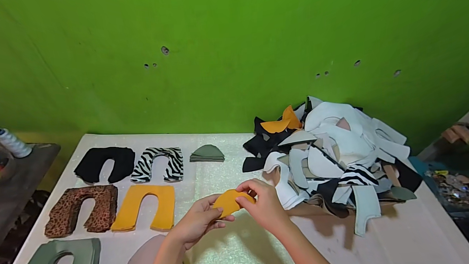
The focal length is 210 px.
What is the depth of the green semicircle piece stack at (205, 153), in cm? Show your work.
Edge pixels: (189, 156), (224, 156)
True size ≈ 12.2 cm
Size in pixels = 224 − 189 = 35 px
Distance from the camera = focal length × true size ÷ size in pixels = 210 × 12.2 ÷ 35 = 73.2 cm
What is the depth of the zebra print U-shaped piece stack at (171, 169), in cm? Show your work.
Edge pixels: (131, 174), (183, 174)
True size ≈ 17.4 cm
Size in pixels = 183 − 131 = 52 px
Distance from the camera = focal length × true size ÷ size in pixels = 210 × 17.4 ÷ 52 = 70.3 cm
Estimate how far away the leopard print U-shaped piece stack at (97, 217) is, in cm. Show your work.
Edge pixels: (49, 215), (117, 207)
True size ≈ 19.3 cm
Size in pixels = √((117 − 49)² + (215 − 207)²) = 68 px
Distance from the camera = focal length × true size ÷ size in pixels = 210 × 19.3 ÷ 68 = 59.6 cm
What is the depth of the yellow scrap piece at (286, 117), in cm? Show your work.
Edge pixels: (263, 129), (294, 111)
True size ≈ 12.5 cm
Size in pixels = √((294 − 263)² + (129 − 111)²) = 36 px
Distance from the camera = focal length × true size ÷ size in pixels = 210 × 12.5 ÷ 36 = 72.9 cm
